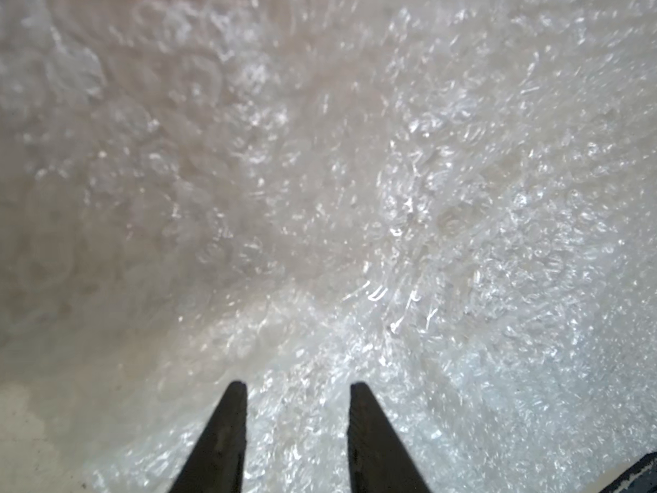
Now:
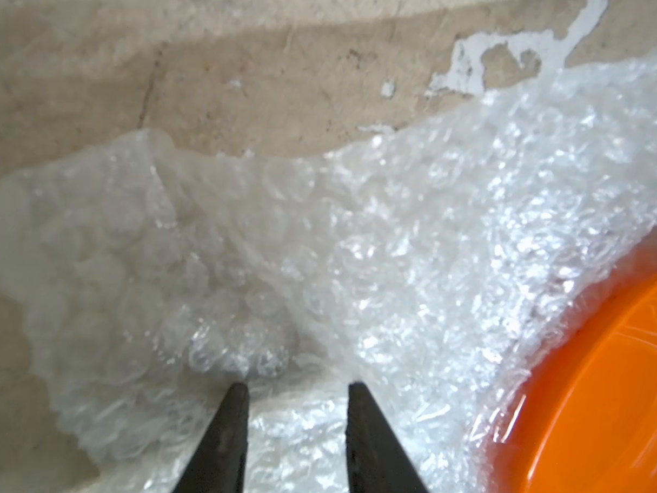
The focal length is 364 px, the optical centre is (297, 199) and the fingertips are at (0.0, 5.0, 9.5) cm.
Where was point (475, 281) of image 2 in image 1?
[377, 157]
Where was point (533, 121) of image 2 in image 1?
[421, 7]
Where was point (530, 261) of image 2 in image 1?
[418, 141]
